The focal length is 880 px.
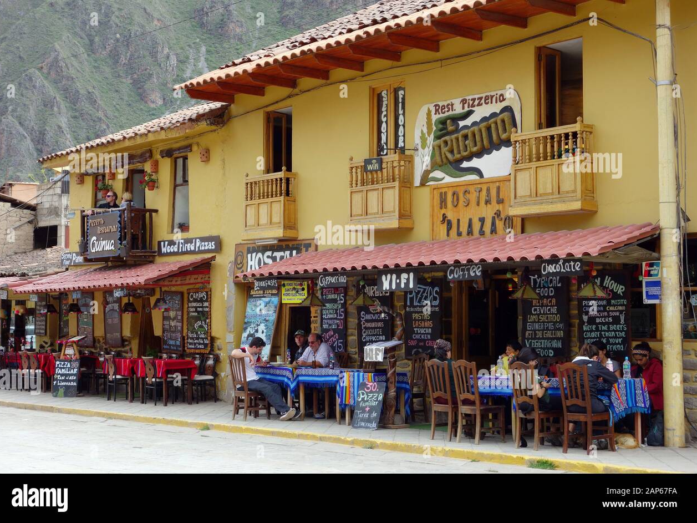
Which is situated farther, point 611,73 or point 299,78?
point 299,78

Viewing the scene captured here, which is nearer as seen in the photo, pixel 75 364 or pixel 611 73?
pixel 611 73

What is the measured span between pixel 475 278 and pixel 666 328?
9.03ft

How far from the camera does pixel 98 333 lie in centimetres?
2362

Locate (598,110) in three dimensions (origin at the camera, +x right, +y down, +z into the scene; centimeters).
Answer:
(373, -226, 1314)

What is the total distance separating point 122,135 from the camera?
21.8m

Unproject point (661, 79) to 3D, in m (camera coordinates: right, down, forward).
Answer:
(4.23, -2.46, 11.92)

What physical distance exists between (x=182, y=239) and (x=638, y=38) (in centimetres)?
1188

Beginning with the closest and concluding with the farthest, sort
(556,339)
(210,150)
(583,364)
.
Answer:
(583,364) < (556,339) < (210,150)

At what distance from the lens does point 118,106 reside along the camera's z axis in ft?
187

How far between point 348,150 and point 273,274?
2908mm

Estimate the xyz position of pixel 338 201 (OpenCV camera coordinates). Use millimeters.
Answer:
(-193, -1160, 17031)

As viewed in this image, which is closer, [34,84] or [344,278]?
[344,278]

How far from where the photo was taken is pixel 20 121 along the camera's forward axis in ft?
175

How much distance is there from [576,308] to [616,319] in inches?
31.6

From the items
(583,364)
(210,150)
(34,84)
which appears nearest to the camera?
(583,364)

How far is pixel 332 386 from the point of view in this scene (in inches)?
609

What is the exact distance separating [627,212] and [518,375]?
293 centimetres

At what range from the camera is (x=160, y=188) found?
2178cm

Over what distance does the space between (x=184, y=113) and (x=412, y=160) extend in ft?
27.1

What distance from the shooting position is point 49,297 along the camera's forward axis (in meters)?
25.6

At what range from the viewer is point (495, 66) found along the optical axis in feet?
47.5

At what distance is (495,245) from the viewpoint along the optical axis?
519 inches
